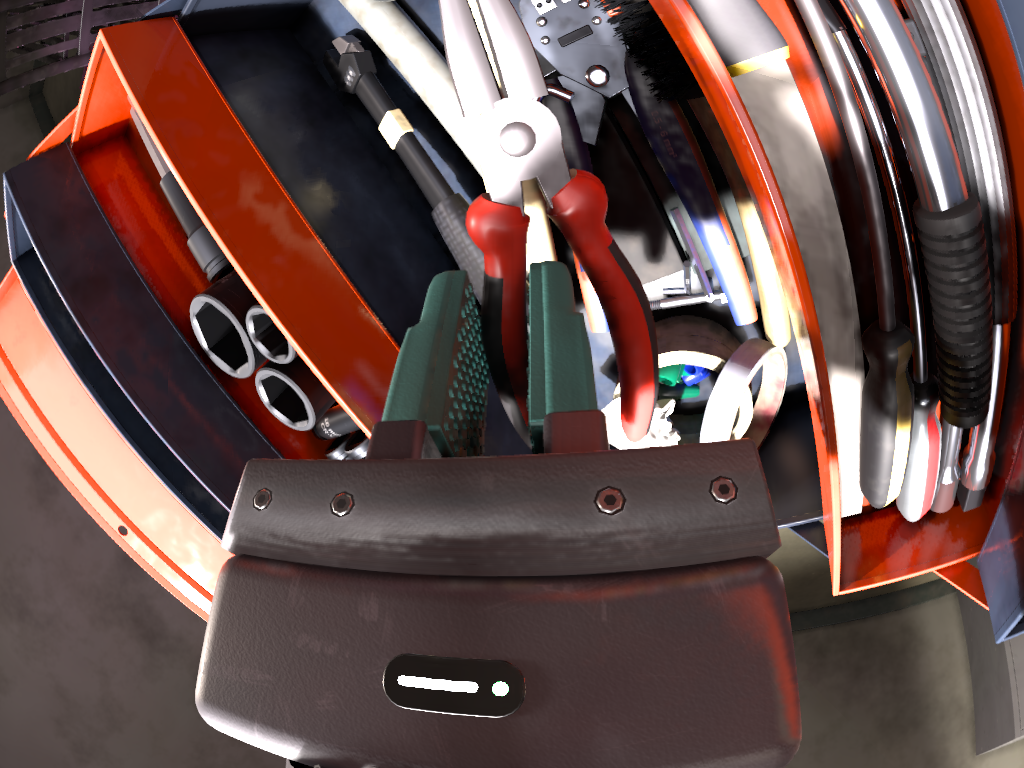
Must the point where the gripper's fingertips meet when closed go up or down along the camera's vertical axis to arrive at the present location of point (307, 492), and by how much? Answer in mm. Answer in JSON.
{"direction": "down", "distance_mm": 39}

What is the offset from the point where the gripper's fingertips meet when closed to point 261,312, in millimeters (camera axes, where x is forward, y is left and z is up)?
(32, 104, 10)

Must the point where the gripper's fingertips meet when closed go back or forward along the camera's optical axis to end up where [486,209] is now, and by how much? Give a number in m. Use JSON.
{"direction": "back", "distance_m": 0.028}

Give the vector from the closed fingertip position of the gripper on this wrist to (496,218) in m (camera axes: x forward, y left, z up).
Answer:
(-0.028, 0.003, 0.020)

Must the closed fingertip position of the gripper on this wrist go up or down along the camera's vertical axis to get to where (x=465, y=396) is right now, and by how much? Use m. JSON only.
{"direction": "down", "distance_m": 0.023}

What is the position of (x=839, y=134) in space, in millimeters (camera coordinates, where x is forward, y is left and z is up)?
(90, -99, 75)

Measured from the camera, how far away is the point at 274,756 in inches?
57.82

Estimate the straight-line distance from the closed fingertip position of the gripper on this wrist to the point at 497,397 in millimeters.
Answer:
157

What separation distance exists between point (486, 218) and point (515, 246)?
11 mm

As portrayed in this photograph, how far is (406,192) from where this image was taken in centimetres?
25.8

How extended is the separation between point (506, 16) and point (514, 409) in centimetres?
11.2

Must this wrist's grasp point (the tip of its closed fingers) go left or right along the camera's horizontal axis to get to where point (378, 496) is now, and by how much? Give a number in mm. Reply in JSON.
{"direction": "left", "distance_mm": 21}

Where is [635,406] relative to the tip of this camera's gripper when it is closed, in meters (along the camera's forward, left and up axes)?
(0.013, -0.043, -0.028)

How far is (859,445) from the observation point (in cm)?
14.4

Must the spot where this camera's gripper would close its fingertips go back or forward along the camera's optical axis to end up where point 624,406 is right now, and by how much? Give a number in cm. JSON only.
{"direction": "forward", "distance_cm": 1.8}

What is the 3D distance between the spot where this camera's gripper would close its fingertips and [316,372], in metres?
0.085

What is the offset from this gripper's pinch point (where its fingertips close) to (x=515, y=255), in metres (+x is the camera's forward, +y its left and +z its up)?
(-0.021, -0.002, 0.013)

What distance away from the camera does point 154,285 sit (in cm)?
18.2

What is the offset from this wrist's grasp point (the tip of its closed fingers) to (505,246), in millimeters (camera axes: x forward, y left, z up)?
(-23, 0, 14)
